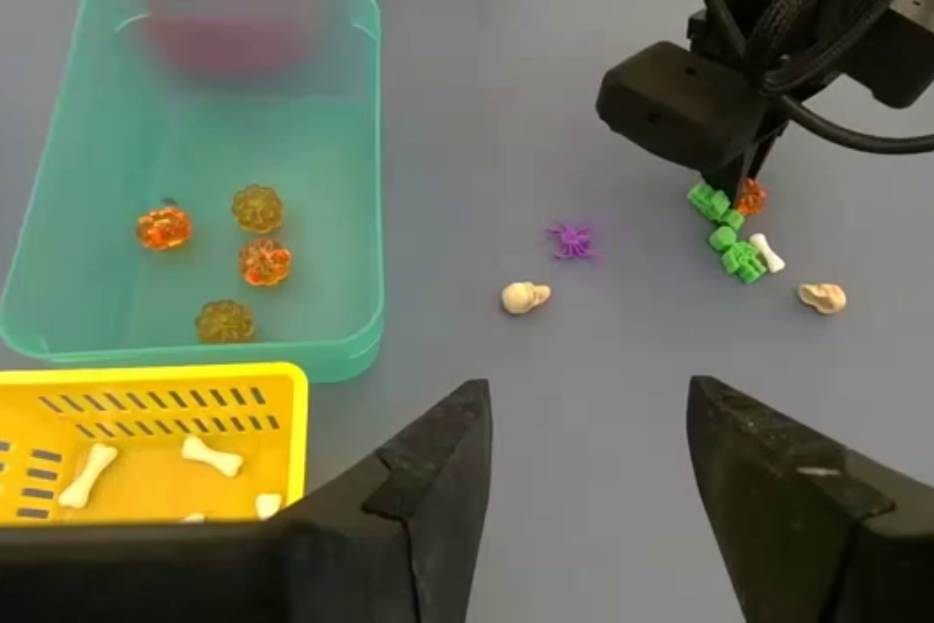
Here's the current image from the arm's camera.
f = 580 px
How far does the arm still need to advance before the fingertips are even with the purple spider, in millimeters? No need to be exact. Leave out the unit. 210
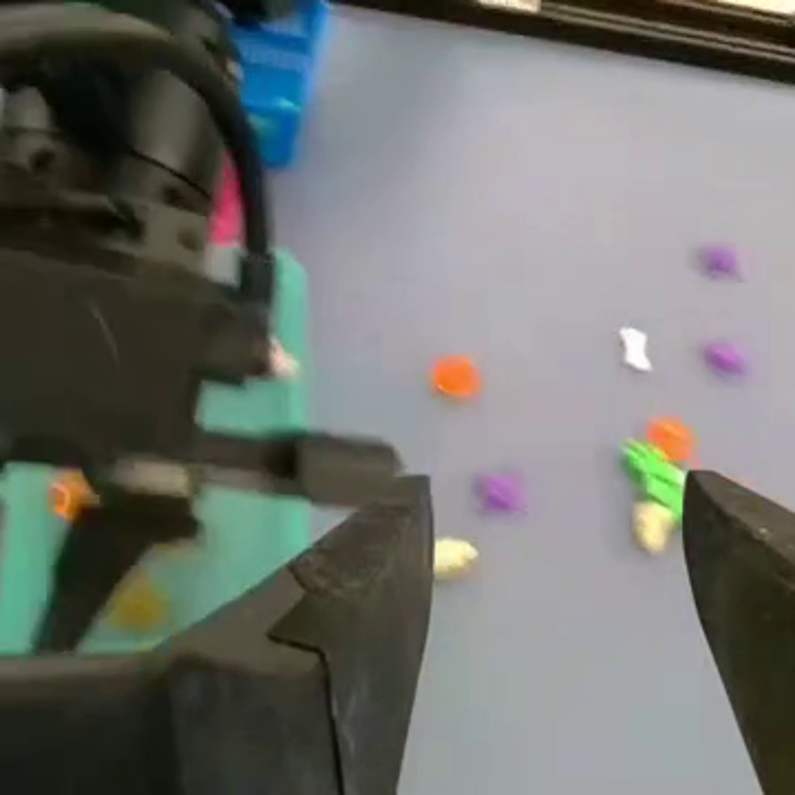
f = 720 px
How far does the arm still need to advance before the fingertips are even with the blue basket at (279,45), in millimeters? No need to be exact. Leave out the unit. 412
